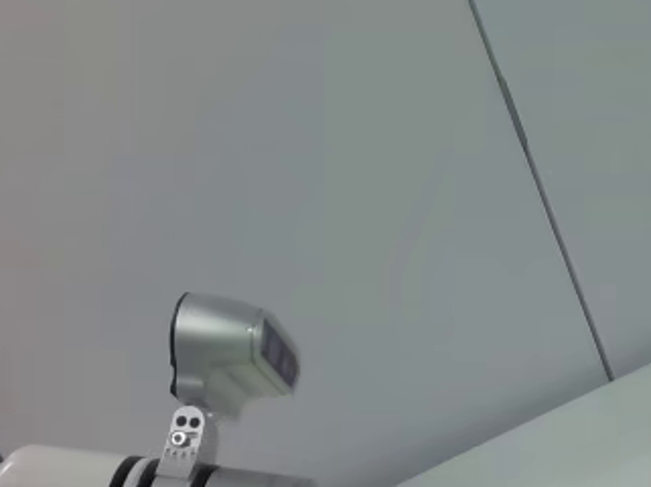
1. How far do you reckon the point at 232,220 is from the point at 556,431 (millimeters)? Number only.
261
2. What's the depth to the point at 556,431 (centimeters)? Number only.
82.5
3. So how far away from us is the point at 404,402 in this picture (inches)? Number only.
34.1
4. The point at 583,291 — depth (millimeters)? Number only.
871
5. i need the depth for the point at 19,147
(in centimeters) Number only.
80.3
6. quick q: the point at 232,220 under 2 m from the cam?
Yes
